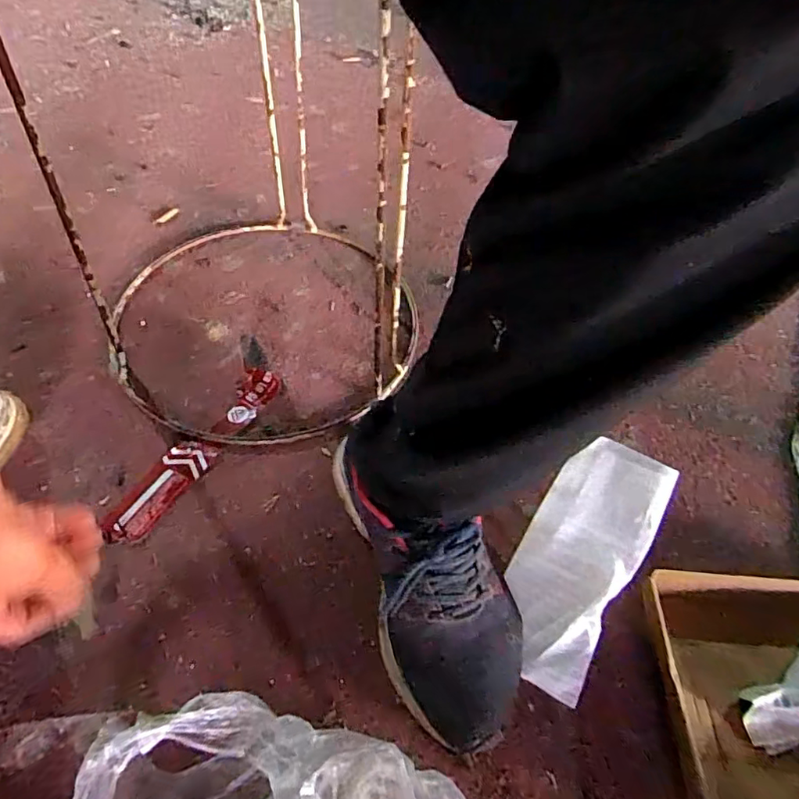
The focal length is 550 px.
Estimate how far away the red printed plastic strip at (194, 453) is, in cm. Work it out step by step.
Endpoints: (260, 345), (108, 543)
Physical span ≈ 25.4 cm
Span in the image = √((260 − 108)² + (543 − 345)²) = 250 px
Distance from the camera = focal length × physical span / span in the image = 550 × 25.4 / 250 = 55.9 cm
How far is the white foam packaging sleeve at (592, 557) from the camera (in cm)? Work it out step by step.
Endpoints: (631, 448), (522, 678)
Physical span ≈ 21.2 cm
Span in the image = √((631 − 522)² + (678 − 448)²) = 255 px
Distance from the camera = focal length × physical span / span in the image = 550 × 21.2 / 255 = 45.7 cm
